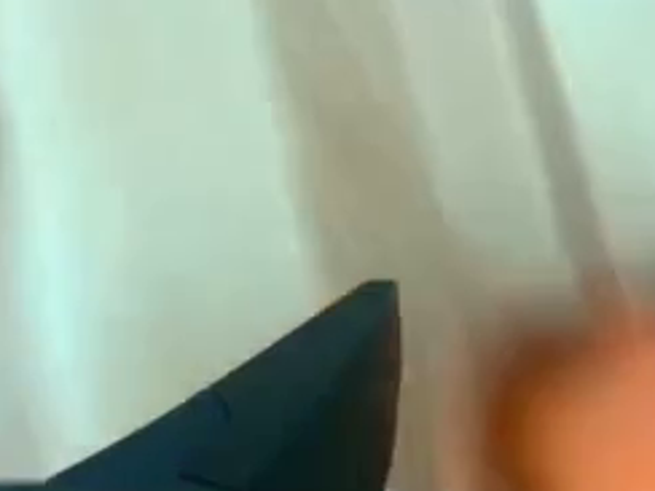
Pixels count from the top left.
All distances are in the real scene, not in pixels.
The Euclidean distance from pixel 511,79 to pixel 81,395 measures 182mm.
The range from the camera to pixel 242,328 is 294mm.
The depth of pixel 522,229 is 318mm.
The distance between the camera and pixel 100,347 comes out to 284mm.
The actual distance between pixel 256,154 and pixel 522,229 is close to 100mm.
